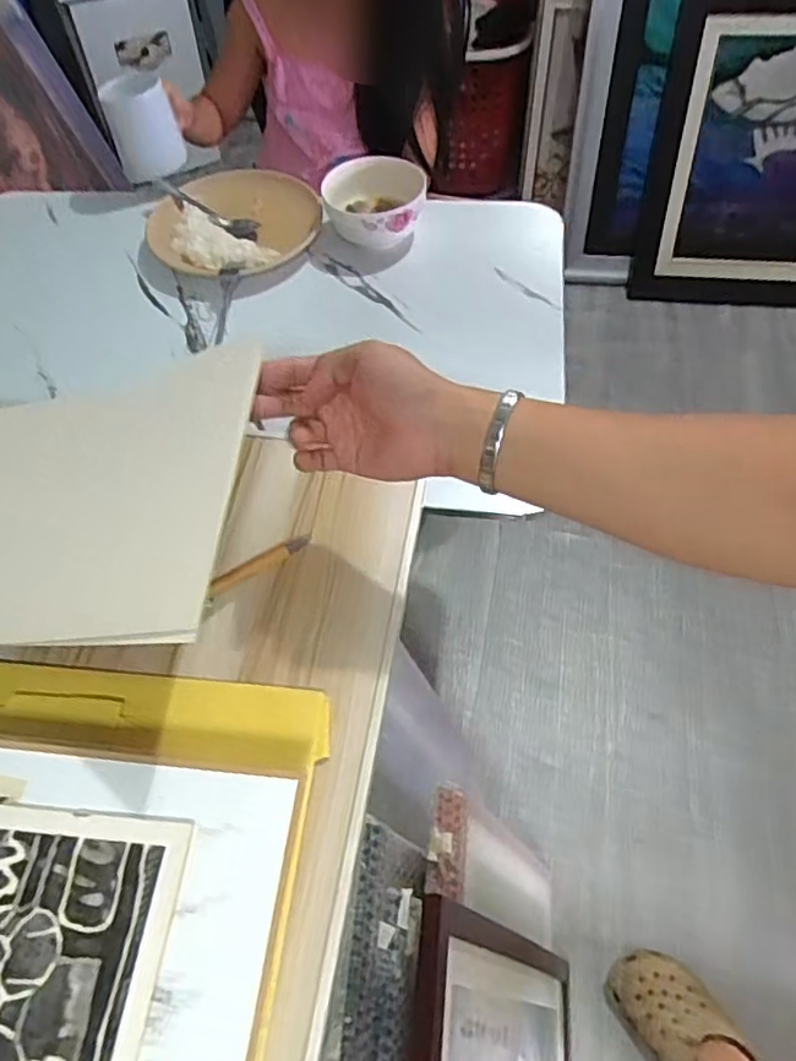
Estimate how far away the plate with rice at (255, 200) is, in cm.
88.5
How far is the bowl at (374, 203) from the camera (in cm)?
86.7
